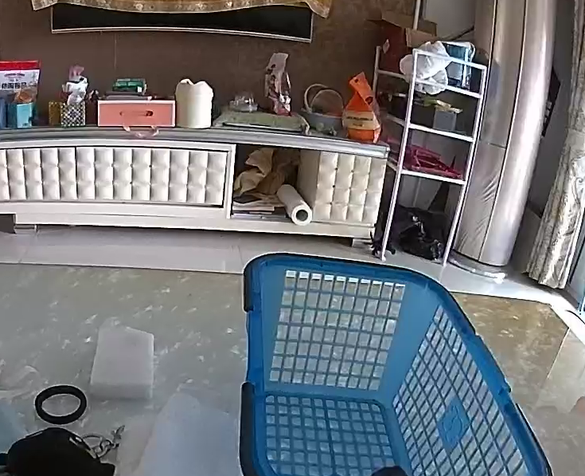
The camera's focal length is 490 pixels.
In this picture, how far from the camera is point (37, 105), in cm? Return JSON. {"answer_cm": 156}
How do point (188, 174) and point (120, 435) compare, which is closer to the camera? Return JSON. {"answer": "point (120, 435)"}
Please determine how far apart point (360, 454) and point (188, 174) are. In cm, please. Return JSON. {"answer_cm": 145}
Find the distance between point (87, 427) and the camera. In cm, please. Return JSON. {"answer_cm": 36}
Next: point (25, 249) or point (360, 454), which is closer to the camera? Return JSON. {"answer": "point (360, 454)"}
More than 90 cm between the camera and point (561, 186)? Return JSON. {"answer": true}
